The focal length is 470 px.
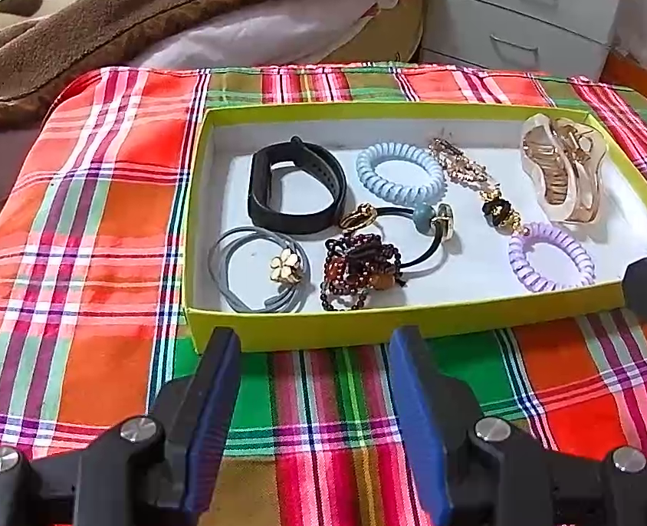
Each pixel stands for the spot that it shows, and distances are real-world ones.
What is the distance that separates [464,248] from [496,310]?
0.192 feet

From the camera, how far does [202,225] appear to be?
0.24m

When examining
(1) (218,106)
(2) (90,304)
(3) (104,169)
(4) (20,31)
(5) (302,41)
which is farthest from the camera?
(5) (302,41)

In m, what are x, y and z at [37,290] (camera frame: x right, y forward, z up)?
(-0.149, 0.214, -0.017)

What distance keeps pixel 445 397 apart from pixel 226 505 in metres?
0.11

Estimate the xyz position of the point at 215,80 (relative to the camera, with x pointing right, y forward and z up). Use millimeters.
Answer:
(-85, 342, 142)

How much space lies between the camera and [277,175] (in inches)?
11.00

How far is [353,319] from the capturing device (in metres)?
0.19

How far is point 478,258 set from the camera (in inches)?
9.71

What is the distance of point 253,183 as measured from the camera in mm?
248

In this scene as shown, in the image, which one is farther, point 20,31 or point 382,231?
point 20,31

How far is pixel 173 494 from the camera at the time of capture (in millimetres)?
69

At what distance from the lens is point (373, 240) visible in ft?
0.71

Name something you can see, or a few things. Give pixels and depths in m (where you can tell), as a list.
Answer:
- tray [478, 313]: 0.199 m
- coil hair tie [550, 258]
- flower hair tie [259, 277]
- tablecloth [75, 274]: 0.223 m
- wristband [293, 185]: 0.275 m

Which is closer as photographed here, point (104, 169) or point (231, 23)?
point (104, 169)

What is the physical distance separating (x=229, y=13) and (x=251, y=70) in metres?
0.20

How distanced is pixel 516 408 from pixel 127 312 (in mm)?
187

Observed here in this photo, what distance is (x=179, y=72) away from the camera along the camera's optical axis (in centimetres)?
34.8
